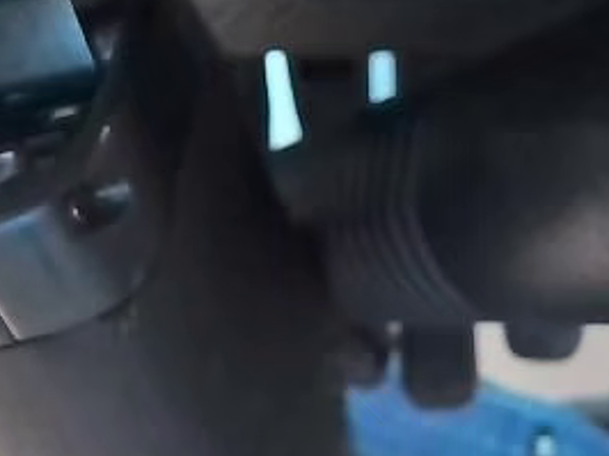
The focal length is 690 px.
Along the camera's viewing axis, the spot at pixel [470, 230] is 0.071 meters out.
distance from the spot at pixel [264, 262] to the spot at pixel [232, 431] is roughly 0.018 meters
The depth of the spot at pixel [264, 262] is 0.072 meters.
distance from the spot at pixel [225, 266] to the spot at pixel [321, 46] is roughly 0.027 meters
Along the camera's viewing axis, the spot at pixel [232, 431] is 0.070 meters out.
